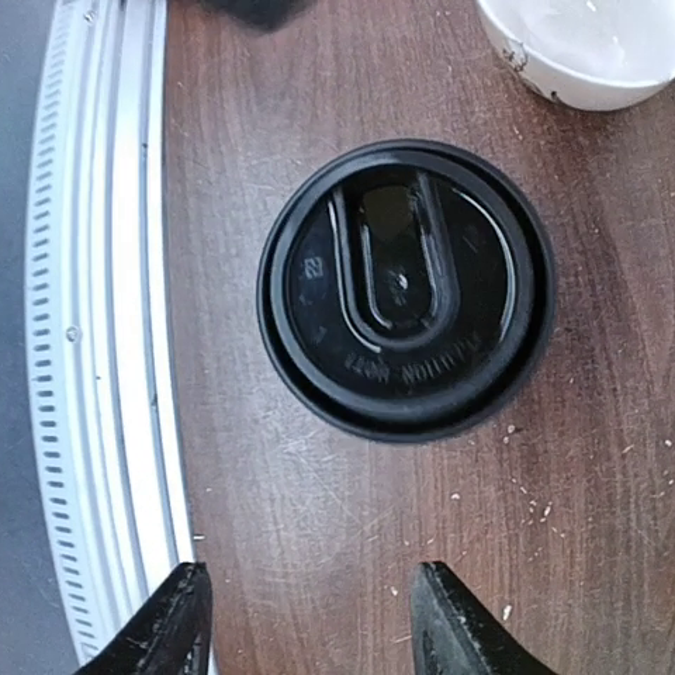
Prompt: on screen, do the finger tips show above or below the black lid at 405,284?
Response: below

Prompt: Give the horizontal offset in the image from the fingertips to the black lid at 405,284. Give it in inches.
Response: right: 1.0 in

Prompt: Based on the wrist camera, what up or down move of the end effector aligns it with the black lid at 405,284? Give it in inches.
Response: up: 2.0 in

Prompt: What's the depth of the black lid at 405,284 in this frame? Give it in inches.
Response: approx. 4.8 in

